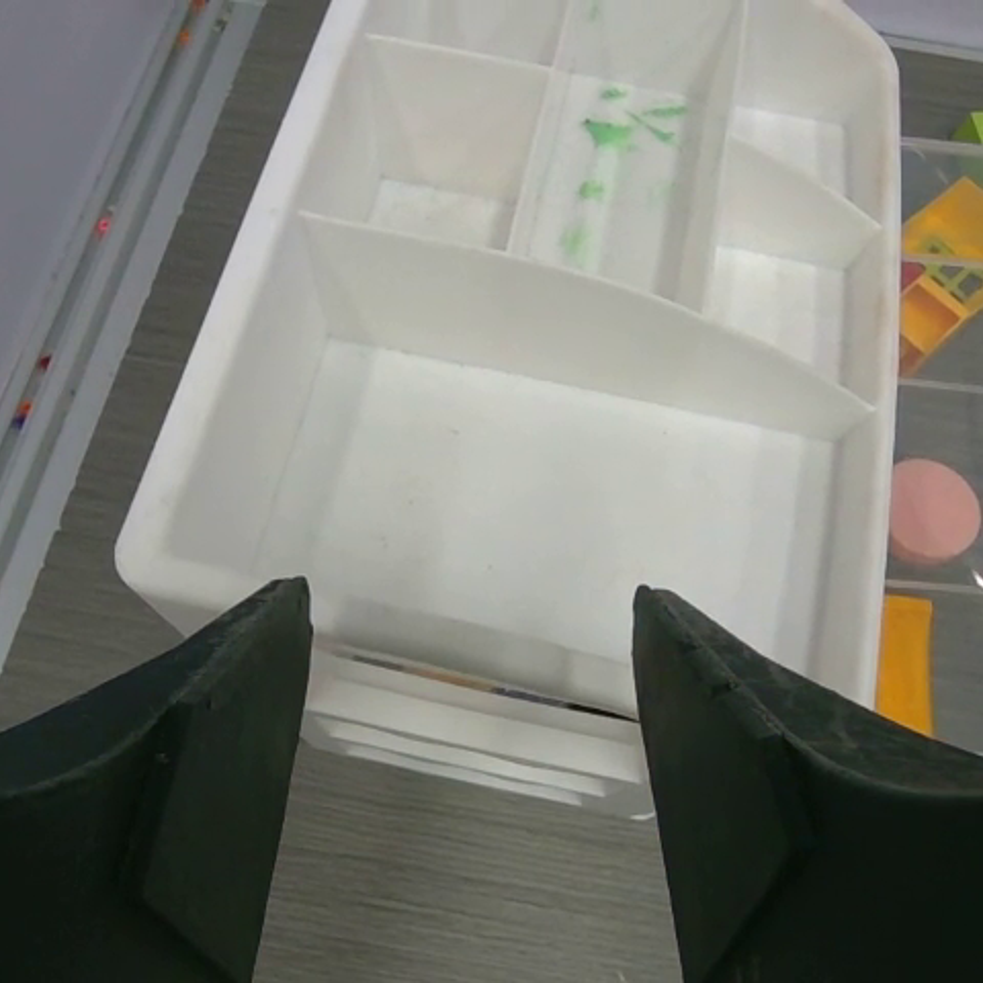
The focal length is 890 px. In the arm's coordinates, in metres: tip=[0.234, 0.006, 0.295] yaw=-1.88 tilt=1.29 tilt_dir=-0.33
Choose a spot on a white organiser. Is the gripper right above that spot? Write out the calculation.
White organiser: at (535, 398)
Going straight down, the gripper lands at: (449, 785)
Error right in the image ≈ 0.022 m
Error up in the image ≈ 0.086 m
Image right, in the arm's axes = (cos(yaw), sin(yaw)) = (cos(-1.88), sin(-1.88)) = (-0.304, -0.953)
Image up, in the arm's axes = (-sin(yaw), cos(yaw)) = (0.953, -0.304)
Move = error right · image right + error up · image up = 0.022 · (-0.304, -0.953) + 0.086 · (0.953, -0.304) = (0.075, -0.047) m
Goal = tip + move = (0.234, 0.006) + (0.075, -0.047) = (0.309, -0.041) m
Length of the move = √(0.075² + (-0.047)²) = 0.089 m
Lined up (within 0.02 m)? 0.089 ≥ 0.02, so no
